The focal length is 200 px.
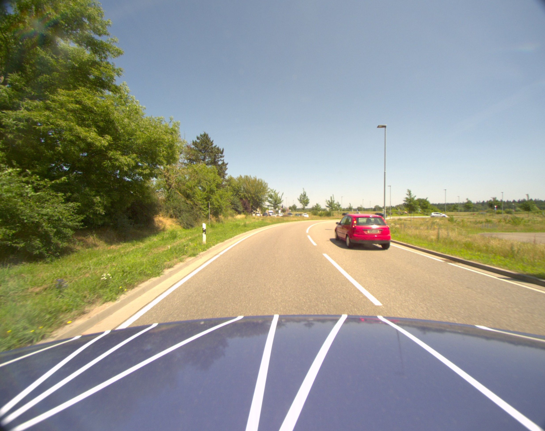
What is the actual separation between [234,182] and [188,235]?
48.1 meters

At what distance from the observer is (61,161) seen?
8922 mm

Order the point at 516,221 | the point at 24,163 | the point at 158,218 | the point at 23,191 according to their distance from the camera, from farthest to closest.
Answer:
the point at 516,221
the point at 158,218
the point at 24,163
the point at 23,191

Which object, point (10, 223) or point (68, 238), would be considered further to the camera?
point (68, 238)

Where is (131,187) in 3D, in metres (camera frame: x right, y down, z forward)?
(-6.57, -1.31, 9.57)

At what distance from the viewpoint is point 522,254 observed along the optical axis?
6.65 m

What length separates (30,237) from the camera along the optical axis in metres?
6.58

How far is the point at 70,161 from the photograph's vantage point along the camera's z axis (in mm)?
9646

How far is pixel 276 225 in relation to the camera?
24103 mm

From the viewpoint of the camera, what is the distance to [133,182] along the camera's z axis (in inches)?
379

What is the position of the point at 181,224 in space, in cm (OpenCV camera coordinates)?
(-779, 75, 1740)

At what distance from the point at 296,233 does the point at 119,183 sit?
11.4m

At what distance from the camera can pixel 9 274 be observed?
19.2 feet

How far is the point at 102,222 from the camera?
10.1 m

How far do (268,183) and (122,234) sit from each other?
5463cm

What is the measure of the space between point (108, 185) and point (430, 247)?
16088 mm

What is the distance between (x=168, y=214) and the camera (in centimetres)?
1773

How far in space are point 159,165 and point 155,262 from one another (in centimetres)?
671

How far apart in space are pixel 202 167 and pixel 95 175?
14.5m

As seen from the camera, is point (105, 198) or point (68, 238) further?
point (105, 198)

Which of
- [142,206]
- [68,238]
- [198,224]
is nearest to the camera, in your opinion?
[68,238]

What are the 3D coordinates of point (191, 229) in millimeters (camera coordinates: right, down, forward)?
(-6983, 1195, 17490)

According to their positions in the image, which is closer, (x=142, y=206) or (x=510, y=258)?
(x=510, y=258)
